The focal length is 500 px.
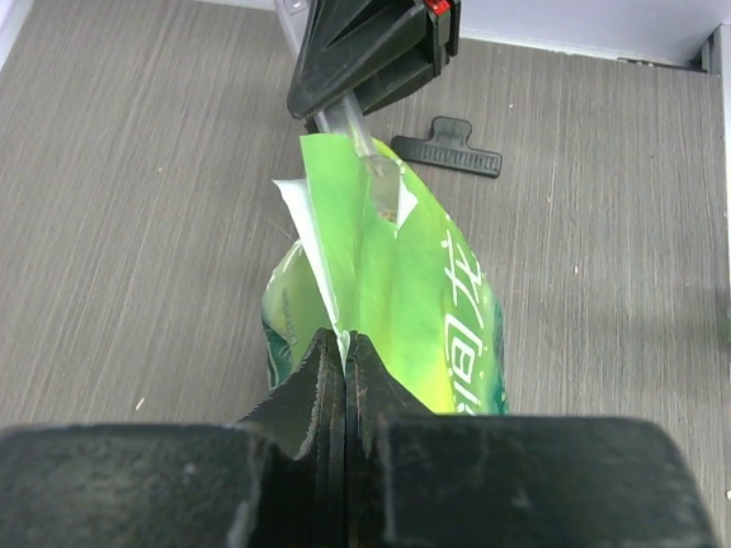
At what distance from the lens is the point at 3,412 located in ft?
1.269

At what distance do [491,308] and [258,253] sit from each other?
0.233 m

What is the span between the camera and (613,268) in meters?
0.432

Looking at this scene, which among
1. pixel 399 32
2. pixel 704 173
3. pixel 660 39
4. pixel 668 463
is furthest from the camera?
pixel 660 39

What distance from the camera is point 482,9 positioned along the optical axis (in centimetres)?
52.7

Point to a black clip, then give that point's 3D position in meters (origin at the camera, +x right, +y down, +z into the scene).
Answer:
(448, 147), at (0.076, -0.115, 0.457)

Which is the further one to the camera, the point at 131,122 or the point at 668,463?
the point at 131,122

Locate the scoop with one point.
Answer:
(366, 147)

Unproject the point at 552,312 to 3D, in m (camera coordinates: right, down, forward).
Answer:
(0.157, 0.033, 0.419)

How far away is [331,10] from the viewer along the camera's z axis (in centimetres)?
25.3

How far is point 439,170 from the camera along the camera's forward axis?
460 mm

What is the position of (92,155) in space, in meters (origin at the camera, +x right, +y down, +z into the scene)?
(-0.257, -0.111, 0.460)

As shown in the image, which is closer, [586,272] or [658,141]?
[586,272]

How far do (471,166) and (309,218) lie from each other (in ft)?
1.101

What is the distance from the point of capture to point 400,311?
0.202 metres

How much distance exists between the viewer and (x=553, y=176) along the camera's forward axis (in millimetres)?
459

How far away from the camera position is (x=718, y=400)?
398mm

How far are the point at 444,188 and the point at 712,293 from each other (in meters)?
0.244

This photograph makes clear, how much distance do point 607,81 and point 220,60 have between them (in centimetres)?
38.3
